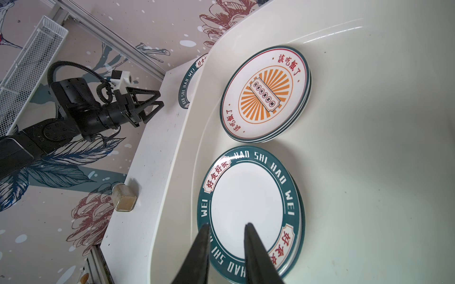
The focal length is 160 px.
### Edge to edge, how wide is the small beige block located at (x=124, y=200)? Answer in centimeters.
Probably around 8.3 cm.

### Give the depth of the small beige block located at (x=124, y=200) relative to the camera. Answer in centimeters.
I'd estimate 49.6 cm.

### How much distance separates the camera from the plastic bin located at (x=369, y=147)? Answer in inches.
Approximately 7.5 in.

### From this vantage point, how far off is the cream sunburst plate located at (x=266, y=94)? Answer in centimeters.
Approximately 29.8 cm.

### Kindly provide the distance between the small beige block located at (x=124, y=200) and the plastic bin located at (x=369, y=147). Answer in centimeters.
Roughly 59.9 cm in a straight line.

